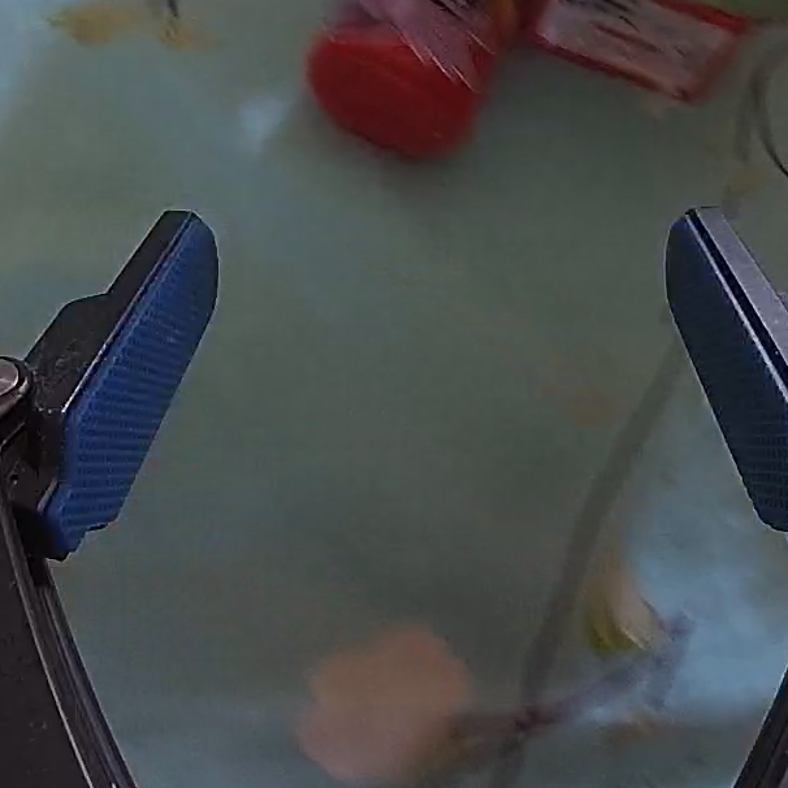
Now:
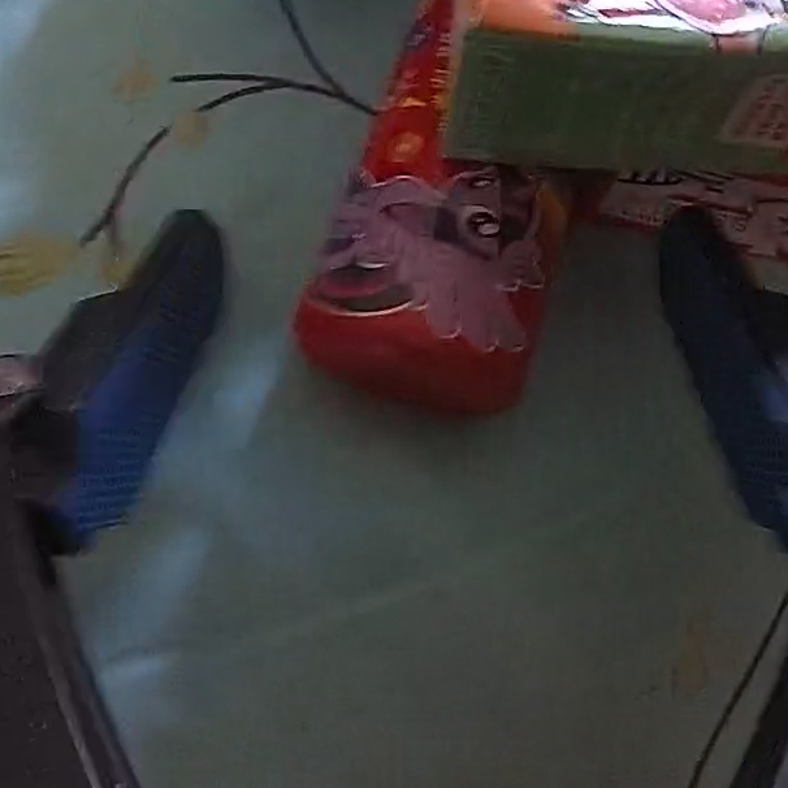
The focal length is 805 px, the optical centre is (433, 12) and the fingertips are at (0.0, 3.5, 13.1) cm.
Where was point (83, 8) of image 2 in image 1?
out of view
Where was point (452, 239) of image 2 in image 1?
[432, 3]
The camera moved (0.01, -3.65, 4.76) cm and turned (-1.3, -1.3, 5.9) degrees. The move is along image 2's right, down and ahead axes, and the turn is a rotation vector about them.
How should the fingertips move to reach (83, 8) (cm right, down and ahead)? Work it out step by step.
Same point in image 1: out of view, so can't triangulate
Depth: about 15.0 cm
Right of the camera: about -7.0 cm
Down from the camera: about -0.1 cm
Offset = (right, down, depth) - fingertips = (-7.0, -0.1, 15.0) - (0.0, 3.5, 13.1) = (-7.0, -3.6, 1.9) cm
If I closed now, would that point be between the fingertips? no
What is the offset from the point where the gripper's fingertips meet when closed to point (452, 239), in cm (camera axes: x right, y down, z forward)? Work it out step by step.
Same point in image 1: (432, 3)
Lens distortion: small
Without the rotation = (432, 3) rotated by (1.3, 1.3, -5.9) degrees = (448, -16)
Shift in y = -16 - 239 = -255 px
Pixels from centre = -16 - 12 = -28 px
Depth = (focal length * move down - pixels from centre * move ahead) / shift = (805 * (-3.65) - (-28) * 4.76) / (-255) = (-2938.25 - (-133.28)) / (-255) = -2804.97 / (-255) = 11.0 cm
Right of the camera = (x - centre x) * depth / focal length = (452 - 433) * 11.0 / 805 = 0.3 cm
Down from the camera = (y - centre y) * depth / focal length = (239 - 12) * 11.0 / 805 = 3.1 cm
Offset = (right, down, depth) - fingertips = (0.3, 3.1, 11.0) - (0.0, 3.5, 13.1) = (0.3, -0.4, -2.1) cm
If I closed now, would that point be between the fingertips? yes
